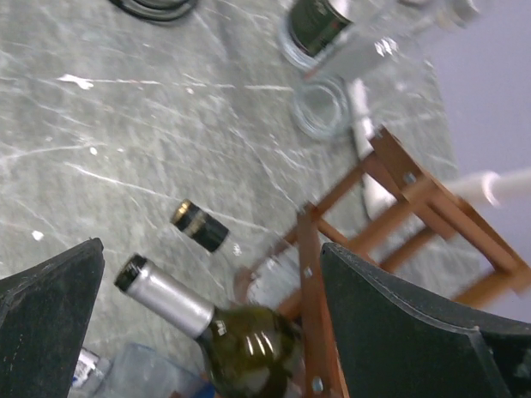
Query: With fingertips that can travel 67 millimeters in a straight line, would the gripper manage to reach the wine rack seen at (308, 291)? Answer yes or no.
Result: No.
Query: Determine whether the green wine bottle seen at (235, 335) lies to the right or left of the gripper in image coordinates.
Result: right
